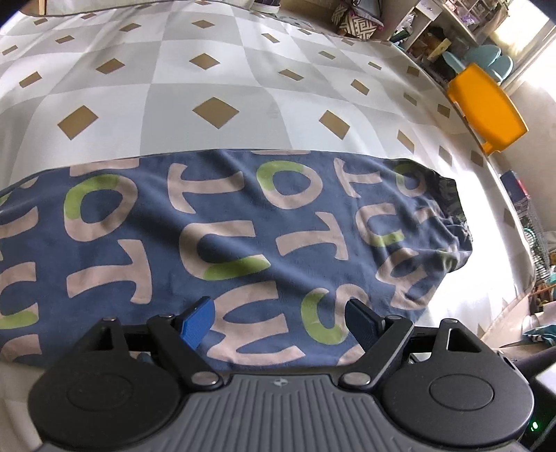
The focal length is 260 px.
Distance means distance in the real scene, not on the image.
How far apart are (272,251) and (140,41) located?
498mm

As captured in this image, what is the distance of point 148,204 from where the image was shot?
0.201 meters

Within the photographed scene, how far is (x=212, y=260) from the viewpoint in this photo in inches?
8.04

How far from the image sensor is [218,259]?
20.6cm

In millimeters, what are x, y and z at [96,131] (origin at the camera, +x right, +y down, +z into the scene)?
(-199, -120, 211)

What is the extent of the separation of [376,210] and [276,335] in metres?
0.193

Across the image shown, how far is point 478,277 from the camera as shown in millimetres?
362

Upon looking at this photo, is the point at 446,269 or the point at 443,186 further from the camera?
the point at 443,186

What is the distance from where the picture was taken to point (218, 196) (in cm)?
23.2

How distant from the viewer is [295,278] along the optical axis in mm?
225

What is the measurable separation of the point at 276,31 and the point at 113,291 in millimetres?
743

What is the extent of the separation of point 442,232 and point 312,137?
0.225m

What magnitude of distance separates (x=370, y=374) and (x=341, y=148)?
1.041 ft

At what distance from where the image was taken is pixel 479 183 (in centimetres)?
51.1

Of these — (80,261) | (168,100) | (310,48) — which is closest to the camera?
(80,261)

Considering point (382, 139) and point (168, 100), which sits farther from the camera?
point (382, 139)

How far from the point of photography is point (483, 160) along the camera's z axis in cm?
53.8

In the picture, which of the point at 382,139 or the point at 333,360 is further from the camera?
the point at 382,139

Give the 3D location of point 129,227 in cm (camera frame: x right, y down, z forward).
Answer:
(-12.4, -1.2, 18.9)

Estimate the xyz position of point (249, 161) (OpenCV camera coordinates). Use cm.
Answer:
(-3.1, -8.3, 26.0)

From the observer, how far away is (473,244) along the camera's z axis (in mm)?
396

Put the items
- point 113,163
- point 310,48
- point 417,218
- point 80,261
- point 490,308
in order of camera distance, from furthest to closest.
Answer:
point 310,48
point 490,308
point 417,218
point 113,163
point 80,261

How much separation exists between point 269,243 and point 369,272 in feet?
0.368
